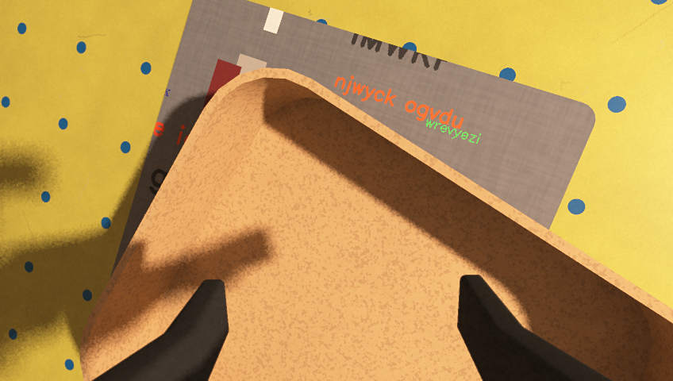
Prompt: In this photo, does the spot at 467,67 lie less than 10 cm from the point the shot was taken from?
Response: No.

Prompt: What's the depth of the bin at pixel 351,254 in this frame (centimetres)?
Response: Approximately 26.7 cm.

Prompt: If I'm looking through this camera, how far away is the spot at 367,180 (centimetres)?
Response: Approximately 26.3 cm.

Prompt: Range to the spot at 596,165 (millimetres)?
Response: Approximately 234 mm.

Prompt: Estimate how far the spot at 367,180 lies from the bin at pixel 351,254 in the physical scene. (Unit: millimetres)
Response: Approximately 45 mm.

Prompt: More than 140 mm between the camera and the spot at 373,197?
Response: Yes.

